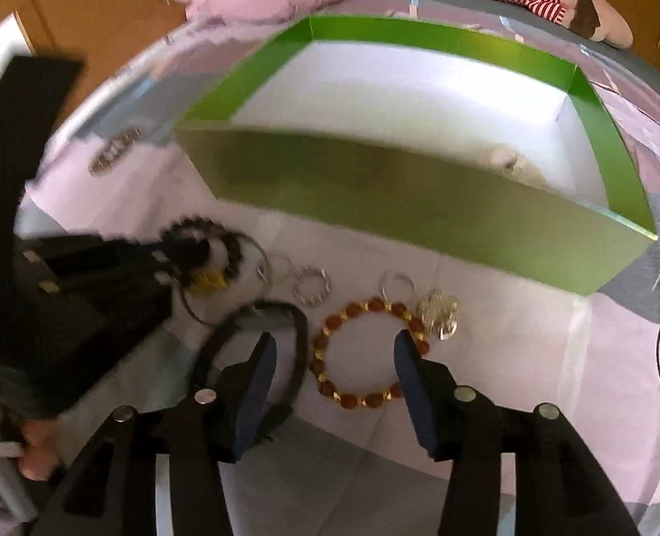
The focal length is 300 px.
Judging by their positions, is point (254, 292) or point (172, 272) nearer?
point (172, 272)

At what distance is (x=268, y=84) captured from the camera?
0.213 meters

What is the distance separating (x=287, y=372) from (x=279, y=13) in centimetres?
56.5

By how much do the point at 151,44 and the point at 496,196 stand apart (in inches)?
29.60

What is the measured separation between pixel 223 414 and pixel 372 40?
1.013 feet

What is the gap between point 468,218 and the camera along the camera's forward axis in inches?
5.02

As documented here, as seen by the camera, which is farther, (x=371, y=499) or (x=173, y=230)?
(x=173, y=230)

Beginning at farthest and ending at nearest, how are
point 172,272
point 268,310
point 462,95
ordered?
point 462,95 → point 268,310 → point 172,272

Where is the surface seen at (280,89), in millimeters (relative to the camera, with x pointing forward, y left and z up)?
(232, 46, 161)

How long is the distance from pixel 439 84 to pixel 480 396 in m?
0.280

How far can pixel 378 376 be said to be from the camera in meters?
0.137

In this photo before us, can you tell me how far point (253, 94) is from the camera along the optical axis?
20.0 cm

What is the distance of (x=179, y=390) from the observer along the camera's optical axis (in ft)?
0.470

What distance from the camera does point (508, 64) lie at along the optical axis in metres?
0.186

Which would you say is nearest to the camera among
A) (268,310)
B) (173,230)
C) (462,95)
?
(268,310)

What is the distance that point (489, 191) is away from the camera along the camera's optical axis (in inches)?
4.21

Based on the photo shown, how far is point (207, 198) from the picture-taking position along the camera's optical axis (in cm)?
20.6

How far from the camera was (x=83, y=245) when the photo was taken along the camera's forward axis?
0.373ft

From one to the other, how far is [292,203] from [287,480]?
0.154 m

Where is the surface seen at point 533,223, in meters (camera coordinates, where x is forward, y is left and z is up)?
(0.110, -0.092, 0.020)

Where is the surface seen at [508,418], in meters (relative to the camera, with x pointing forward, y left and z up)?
(0.066, -0.051, -0.044)

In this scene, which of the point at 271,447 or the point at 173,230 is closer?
the point at 271,447

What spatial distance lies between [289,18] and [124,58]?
0.366 m
